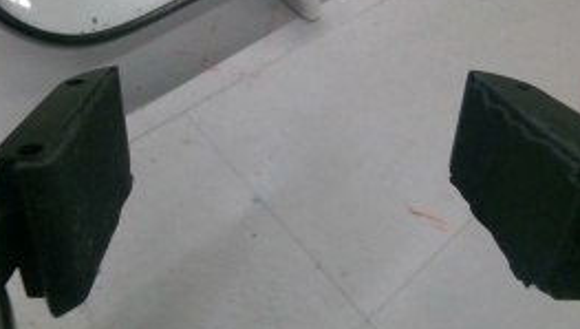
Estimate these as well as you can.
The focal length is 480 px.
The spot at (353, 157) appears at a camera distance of 0.172 m.
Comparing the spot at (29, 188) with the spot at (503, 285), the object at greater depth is the spot at (503, 285).
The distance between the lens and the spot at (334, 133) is 0.176 m.
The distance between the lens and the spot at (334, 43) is 0.200 m.
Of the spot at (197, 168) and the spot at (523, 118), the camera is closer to the spot at (523, 118).
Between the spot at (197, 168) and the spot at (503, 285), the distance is 0.105 m.
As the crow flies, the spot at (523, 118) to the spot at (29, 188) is 0.084 m.
